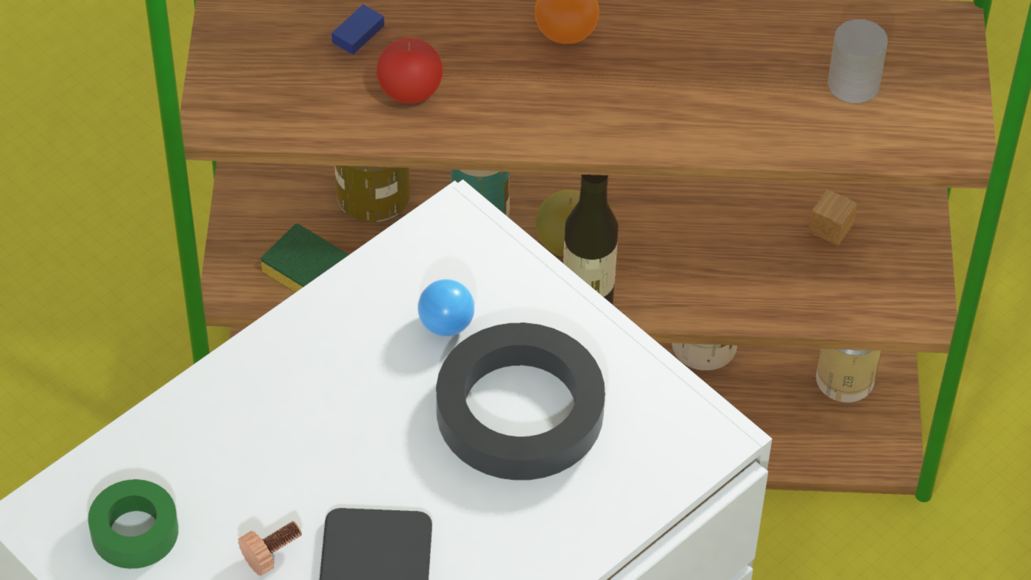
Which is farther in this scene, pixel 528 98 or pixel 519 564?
pixel 528 98

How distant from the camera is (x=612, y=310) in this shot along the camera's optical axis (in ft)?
6.373

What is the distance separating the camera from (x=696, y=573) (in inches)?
74.72

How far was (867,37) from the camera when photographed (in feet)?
9.761

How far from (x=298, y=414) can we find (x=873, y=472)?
1.670m

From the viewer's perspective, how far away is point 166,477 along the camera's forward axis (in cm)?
185.3

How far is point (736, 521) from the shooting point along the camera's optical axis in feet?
6.207

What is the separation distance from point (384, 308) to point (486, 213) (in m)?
0.112

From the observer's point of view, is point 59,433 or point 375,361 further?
point 59,433

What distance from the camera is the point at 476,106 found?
3.006m

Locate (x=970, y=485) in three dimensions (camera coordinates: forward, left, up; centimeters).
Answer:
(345.3, -56.8, -24.4)

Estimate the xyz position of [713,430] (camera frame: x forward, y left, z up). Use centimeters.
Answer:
(188.2, -13.4, -9.6)

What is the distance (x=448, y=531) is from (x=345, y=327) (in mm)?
182

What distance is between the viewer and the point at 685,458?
186.8 centimetres

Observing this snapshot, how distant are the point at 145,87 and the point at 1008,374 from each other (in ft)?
4.078

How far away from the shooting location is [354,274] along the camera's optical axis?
195.9 centimetres

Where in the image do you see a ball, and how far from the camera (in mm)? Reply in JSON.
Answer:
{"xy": [445, 308], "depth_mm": 1898}

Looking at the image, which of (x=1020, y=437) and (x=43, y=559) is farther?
(x=1020, y=437)
